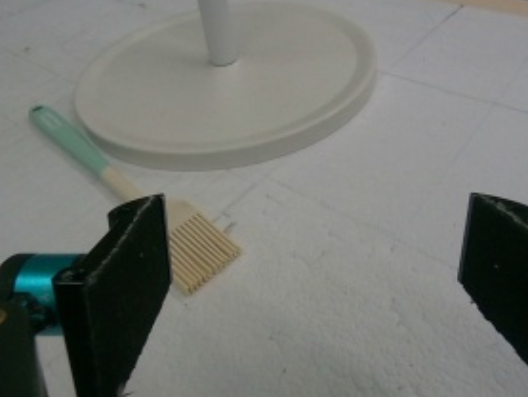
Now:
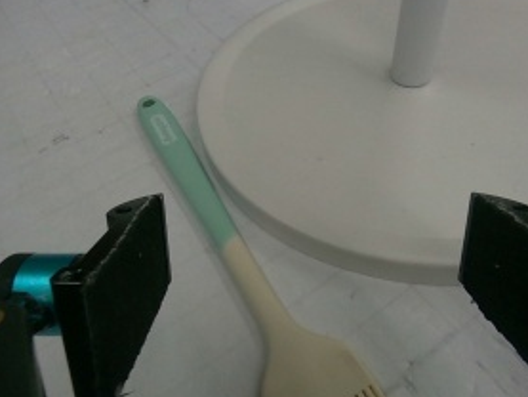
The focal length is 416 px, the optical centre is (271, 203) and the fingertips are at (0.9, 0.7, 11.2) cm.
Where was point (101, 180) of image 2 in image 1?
[6, 161]
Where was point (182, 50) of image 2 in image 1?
[61, 75]
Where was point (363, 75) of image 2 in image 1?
[192, 65]
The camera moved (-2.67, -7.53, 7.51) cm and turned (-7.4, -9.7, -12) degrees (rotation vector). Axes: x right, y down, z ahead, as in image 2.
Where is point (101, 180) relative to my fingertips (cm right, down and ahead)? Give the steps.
Match in image 1: (6, 161)
Lens distortion: small
Without the rotation = (6, 161) rotated by (7.4, 9.7, 12) degrees = (109, 67)
Disparity in y = 67 - 180 = -113 px
Pixels from centre = 67 - 203 = -136 px
Depth = (focal length · move down - pixels from centre · move ahead) / disparity = (416 · (-7.53) - (-136) · 7.51) / (-113) = (-3132.48 - (-1021.36)) / (-113) = -2111.12 / (-113) = 18.7 cm
Right of the camera = (x - centre x) · depth / focal length = (101 - 271) · 18.7 / 416 = -7.6 cm
Down from the camera = (y - centre y) · depth / focal length = (180 - 203) · 18.7 / 416 = -1.0 cm
From the fingertips = (right, down, depth) - fingertips = (-7.6, -1.0, 18.7) - (0.9, 0.7, 11.2) = (-8.5, -1.7, 7.5) cm
Would closing now pinch that exact spot? no
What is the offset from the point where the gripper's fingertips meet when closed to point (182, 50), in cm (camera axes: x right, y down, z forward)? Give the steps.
Match in image 1: (61, 75)
Lens distortion: small
Without the rotation = (61, 75) rotated by (7.4, 9.7, 12) degrees = (170, -10)
Disparity in y = -10 - 50 = -60 px
Pixels from centre = -10 - 203 = -213 px
Depth = (focal length · move down - pixels from centre · move ahead) / disparity = (416 · (-7.53) - (-213) · 7.51) / (-60) = (-3132.48 - (-1599.63)) / (-60) = -1532.85 / (-60) = 25.5 cm
Right of the camera = (x - centre x) · depth / focal length = (182 - 271) · 25.5 / 416 = -5.5 cm
Down from the camera = (y - centre y) · depth / focal length = (50 - 203) · 25.5 / 416 = -9.4 cm
From the fingertips = (right, down, depth) - fingertips = (-5.5, -9.4, 25.5) - (0.9, 0.7, 11.2) = (-6.4, -10.1, 14.3) cm
Would closing now pinch that exact spot? no
